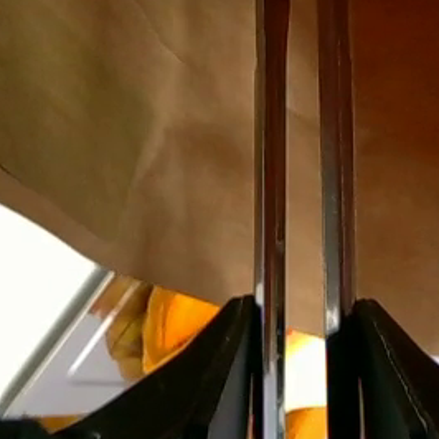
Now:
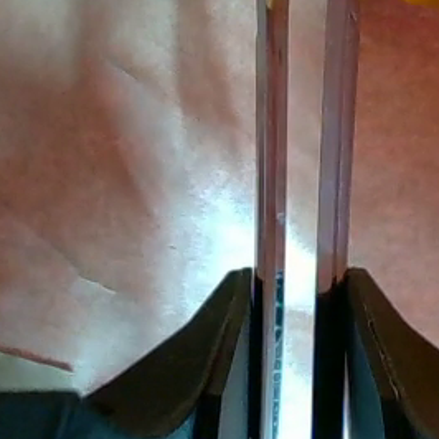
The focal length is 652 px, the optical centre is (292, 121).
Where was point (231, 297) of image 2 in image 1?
on the gripper
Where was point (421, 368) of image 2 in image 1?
on the gripper
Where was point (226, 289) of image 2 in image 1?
on the gripper
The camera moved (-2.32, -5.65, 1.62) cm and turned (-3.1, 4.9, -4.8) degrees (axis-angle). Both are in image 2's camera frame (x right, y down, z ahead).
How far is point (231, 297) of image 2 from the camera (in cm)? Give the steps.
Match in image 1: it moves with the camera, so can't triangulate
Estimated depth ≈ 9.4 cm
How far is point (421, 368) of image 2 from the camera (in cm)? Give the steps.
Match in image 1: it moves with the camera, so can't triangulate
Estimated depth ≈ 6.6 cm
